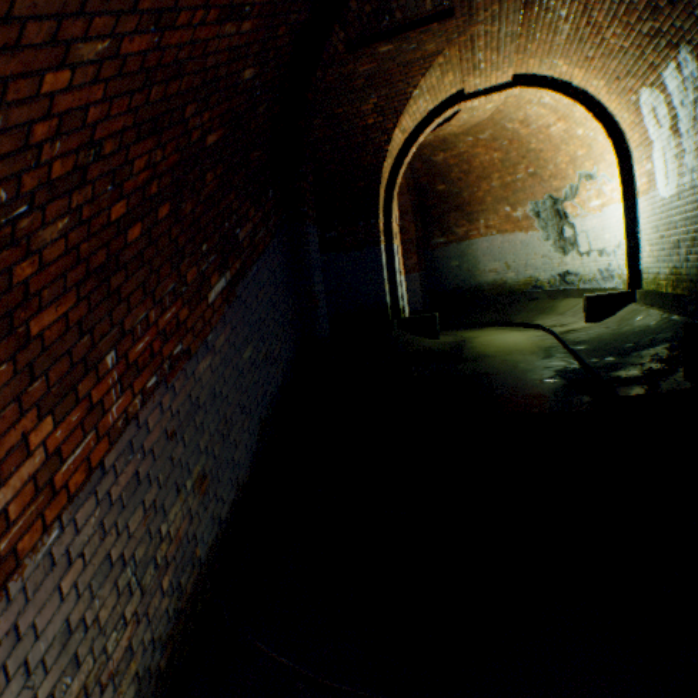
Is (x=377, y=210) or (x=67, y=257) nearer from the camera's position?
(x=67, y=257)

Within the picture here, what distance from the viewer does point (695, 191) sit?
20.4 ft

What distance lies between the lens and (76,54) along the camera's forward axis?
1705 millimetres

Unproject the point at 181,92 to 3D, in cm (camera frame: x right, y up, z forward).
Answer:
(-98, 148, 267)

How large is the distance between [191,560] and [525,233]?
12032 millimetres

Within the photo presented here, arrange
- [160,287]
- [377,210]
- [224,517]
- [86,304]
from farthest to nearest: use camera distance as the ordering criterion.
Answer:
[377,210], [224,517], [160,287], [86,304]

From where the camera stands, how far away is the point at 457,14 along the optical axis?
6229mm

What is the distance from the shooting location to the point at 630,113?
7781 mm

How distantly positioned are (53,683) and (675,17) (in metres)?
7.94

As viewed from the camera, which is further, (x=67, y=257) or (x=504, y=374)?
(x=504, y=374)

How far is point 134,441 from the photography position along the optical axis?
259cm

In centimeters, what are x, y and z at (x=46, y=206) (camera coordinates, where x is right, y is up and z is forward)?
(-129, 60, 189)

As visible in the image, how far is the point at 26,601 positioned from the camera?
1.88 metres

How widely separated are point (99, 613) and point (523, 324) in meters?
10.6

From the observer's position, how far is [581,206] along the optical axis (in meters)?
10.8

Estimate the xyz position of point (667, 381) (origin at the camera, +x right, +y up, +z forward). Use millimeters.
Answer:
(3077, -338, 4651)

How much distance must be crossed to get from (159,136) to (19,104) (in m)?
1.11

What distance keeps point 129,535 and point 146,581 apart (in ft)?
1.08

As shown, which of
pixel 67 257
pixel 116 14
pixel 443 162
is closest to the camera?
pixel 116 14

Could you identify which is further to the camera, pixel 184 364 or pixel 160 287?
pixel 184 364

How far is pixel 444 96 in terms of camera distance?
8.98m

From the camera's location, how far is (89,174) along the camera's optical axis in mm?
2106

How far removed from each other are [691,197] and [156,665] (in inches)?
305
